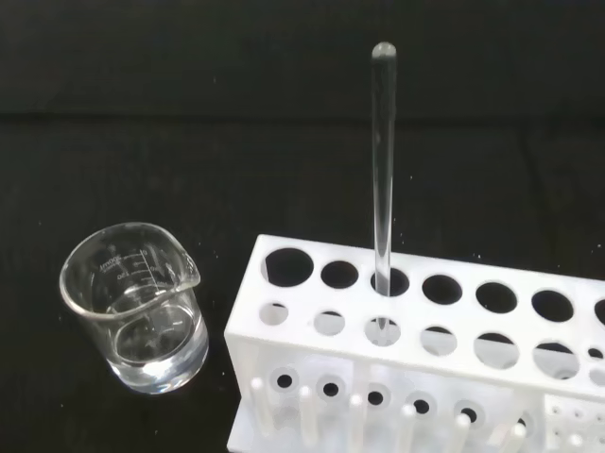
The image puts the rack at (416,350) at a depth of 0.290 m.
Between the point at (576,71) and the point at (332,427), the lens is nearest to the point at (332,427).
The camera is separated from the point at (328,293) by 0.315 m.
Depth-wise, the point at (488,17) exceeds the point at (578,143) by 0.136 m.
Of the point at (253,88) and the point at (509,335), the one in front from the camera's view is the point at (509,335).
